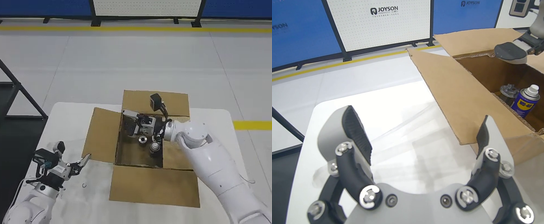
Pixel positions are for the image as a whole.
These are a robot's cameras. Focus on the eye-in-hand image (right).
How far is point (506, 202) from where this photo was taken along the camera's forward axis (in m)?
0.07

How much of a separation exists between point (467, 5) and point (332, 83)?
8.423 feet

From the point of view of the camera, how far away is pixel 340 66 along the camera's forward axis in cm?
206.3

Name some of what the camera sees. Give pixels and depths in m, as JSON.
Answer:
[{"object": "blue-and-yellow spray can", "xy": [525, 101], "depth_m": 0.273}]

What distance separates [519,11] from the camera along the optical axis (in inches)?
8.82

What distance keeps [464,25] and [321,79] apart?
103.49 inches

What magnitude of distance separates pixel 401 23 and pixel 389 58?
58.4 cm

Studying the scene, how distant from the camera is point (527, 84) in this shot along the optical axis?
0.35m

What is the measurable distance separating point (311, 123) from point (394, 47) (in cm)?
226.9

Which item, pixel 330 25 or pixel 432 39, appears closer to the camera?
pixel 330 25

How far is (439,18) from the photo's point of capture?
214.8 cm

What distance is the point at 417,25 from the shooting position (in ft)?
7.06

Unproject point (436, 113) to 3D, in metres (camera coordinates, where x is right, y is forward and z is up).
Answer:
(0.090, 0.397, -0.004)

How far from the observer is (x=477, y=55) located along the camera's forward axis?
12.18 inches

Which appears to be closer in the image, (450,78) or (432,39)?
(450,78)

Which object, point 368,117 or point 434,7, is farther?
point 434,7

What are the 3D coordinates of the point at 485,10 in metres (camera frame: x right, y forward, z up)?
(1.464, 2.225, 1.948)

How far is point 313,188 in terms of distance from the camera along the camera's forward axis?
285 mm
